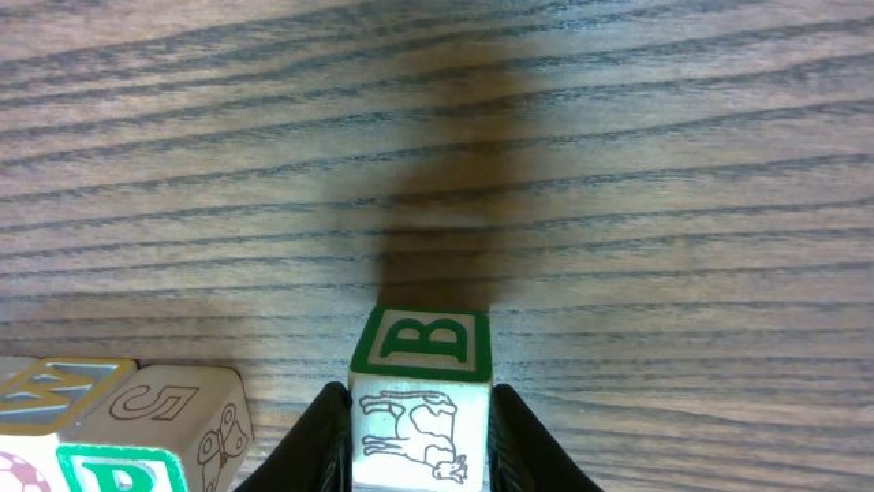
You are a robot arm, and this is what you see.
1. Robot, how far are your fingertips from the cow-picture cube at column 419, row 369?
1.3cm
